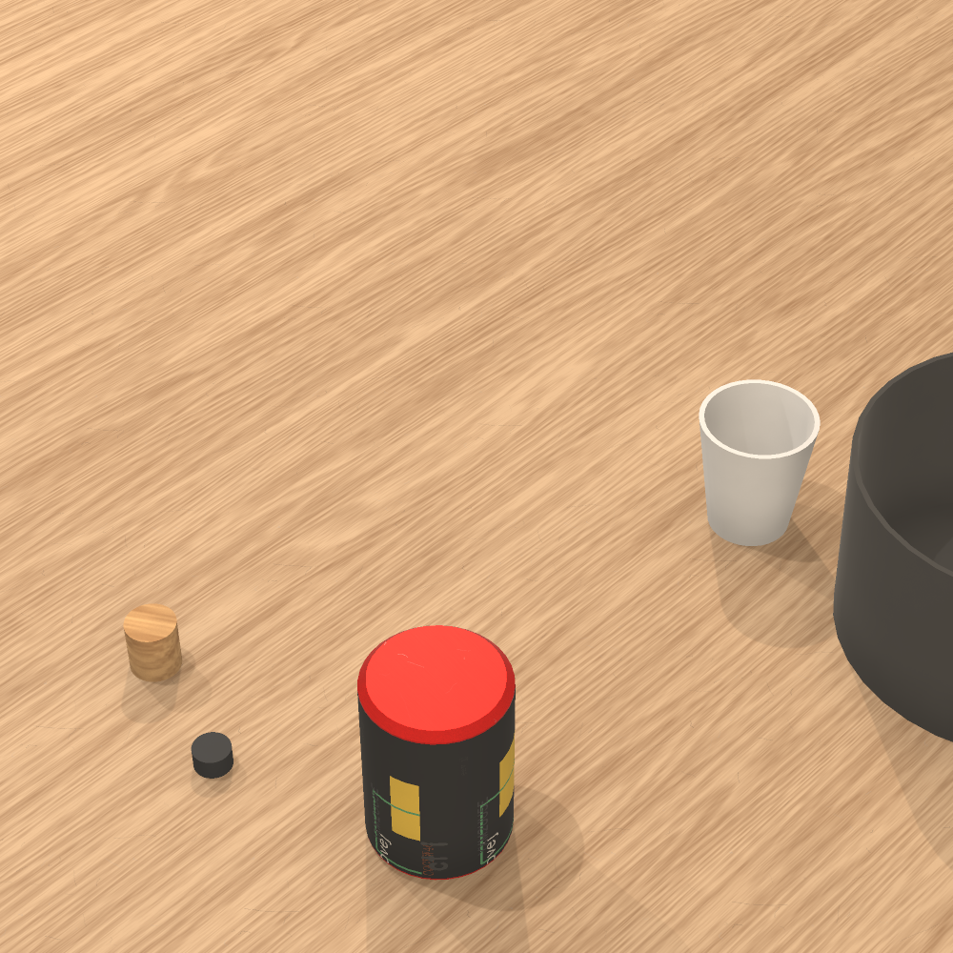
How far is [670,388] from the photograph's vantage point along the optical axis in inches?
52.23

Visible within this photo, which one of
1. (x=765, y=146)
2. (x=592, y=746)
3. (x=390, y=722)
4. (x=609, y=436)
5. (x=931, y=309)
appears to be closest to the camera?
(x=390, y=722)

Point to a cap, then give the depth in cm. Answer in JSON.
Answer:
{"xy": [212, 755], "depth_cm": 109.5}

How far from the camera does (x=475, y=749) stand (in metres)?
0.988

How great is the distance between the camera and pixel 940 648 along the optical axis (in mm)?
1079

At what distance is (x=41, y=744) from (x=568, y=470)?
35.1cm

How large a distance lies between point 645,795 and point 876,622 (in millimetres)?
150

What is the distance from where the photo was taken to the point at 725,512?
1.209 meters

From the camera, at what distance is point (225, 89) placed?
5.179 ft

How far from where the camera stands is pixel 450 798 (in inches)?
39.59

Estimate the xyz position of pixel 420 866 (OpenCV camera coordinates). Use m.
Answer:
(-0.027, 0.189, 1.042)

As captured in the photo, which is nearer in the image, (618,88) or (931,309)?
(931,309)

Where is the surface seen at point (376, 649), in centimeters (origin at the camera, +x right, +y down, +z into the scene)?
(-4.7, 8.2, 101.7)

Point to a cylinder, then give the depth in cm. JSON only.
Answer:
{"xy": [152, 642], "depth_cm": 112.8}

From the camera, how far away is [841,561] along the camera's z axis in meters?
1.148

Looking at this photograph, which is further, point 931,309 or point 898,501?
point 931,309

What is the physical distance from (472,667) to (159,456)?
347mm

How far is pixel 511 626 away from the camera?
3.864ft

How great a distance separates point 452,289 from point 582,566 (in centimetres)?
26.7
